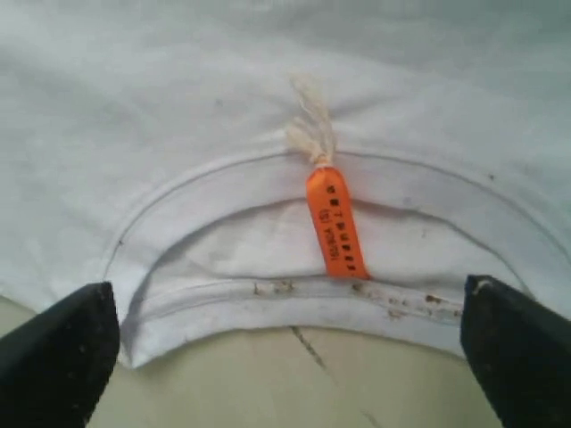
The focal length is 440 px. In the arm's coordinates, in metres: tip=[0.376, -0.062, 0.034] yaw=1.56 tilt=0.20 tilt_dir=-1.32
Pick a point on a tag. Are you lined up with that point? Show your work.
Tag: at (336, 223)
Where the gripper would land: (311, 233)
Offset right in the picture ≈ 0.010 m
Offset up in the picture ≈ 0.011 m
Picture right, in the arm's axes = (cos(yaw), sin(yaw)) = (cos(1.56), sin(1.56)) = (0.011, 1.000)
Picture up, in the arm's axes = (-sin(yaw), cos(yaw)) = (-1.000, 0.011)
Move = offset right × picture right + offset up × picture up = 0.010 × (0.011, 1.000) + 0.011 × (-1.000, 0.011) = (-0.011, 0.010) m
New position = tip + move = (0.376, -0.062) + (-0.011, 0.010) = (0.365, -0.052) m
Distance to move = √((-0.011)² + 0.010²) = 0.015 m
Lined up (within 0.02 m)? 0.015 < 0.02, so yes
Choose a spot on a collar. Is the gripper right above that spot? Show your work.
Collar: at (268, 313)
Where the gripper would land: (311, 233)
Offset right in the picture ≈ -0.017 m
Offset up in the picture ≈ -0.038 m
Picture right, in the arm's axes = (cos(yaw), sin(yaw)) = (cos(1.56), sin(1.56)) = (0.011, 1.000)
Picture up, in the arm's axes = (-sin(yaw), cos(yaw)) = (-1.000, 0.011)
Move = offset right × picture right + offset up × picture up = -0.017 × (0.011, 1.000) + (-0.038) × (-1.000, 0.011) = (0.038, -0.017) m
New position = tip + move = (0.376, -0.062) + (0.038, -0.017) = (0.414, -0.079) m
Distance to move = √(0.038² + (-0.017)²) = 0.042 m
Lined up (within 0.02 m)? 0.042 ≥ 0.02, so no
